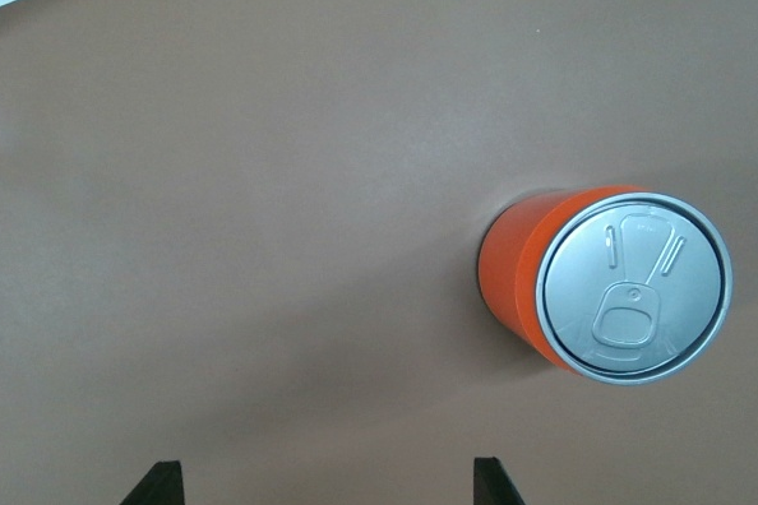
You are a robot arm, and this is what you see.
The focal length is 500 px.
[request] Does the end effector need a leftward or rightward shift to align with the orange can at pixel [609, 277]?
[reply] right
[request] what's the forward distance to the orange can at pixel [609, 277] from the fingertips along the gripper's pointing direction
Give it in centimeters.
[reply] 25.4 cm
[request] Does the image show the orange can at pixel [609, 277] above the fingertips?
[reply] yes
